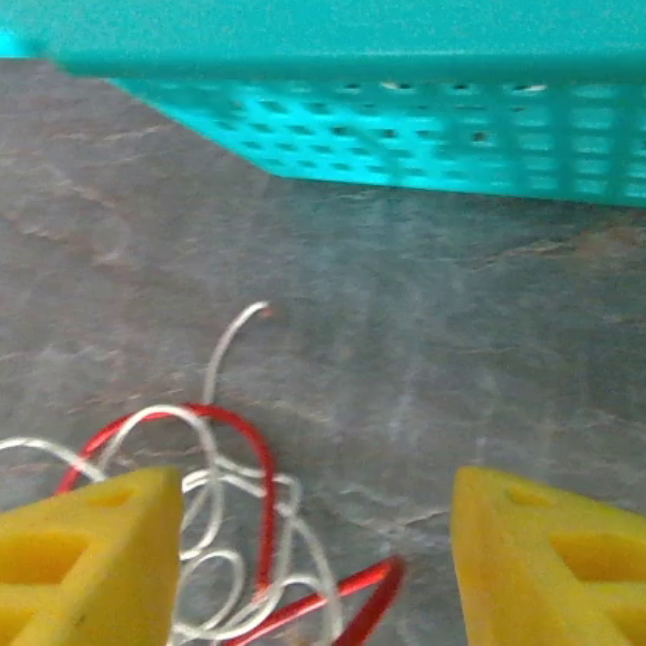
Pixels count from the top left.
Prompt: Which side of the photo is the teal basket seen at [536, 55] not on, right or left?
Response: left

Prompt: Sliding the teal basket seen at [536, 55] straight sideways out of the frame, which way is the longer trip, left or right?
Response: left

